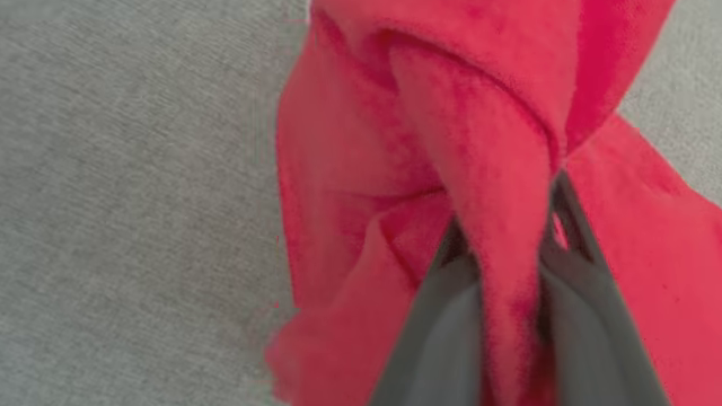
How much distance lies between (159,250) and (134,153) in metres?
0.035

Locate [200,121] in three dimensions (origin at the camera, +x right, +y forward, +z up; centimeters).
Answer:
(-5.7, 22.0, 3.0)

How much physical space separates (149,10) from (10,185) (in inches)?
2.88

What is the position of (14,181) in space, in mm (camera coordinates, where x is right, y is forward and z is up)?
(-109, 208, 8)

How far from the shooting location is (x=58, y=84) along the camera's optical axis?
8.28 inches

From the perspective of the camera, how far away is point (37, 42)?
209 mm

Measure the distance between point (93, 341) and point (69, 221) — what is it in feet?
0.132

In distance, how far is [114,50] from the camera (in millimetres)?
214

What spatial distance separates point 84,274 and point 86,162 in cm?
3.7

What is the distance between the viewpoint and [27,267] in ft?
0.683

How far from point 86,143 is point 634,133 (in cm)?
23.4

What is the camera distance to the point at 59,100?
8.27 inches

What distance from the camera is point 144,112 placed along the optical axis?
216 mm

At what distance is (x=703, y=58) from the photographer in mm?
299

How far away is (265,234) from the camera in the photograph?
225mm

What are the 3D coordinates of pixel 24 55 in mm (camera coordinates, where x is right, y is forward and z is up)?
(-110, 208, 50)

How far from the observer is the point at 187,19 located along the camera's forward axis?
0.220 m
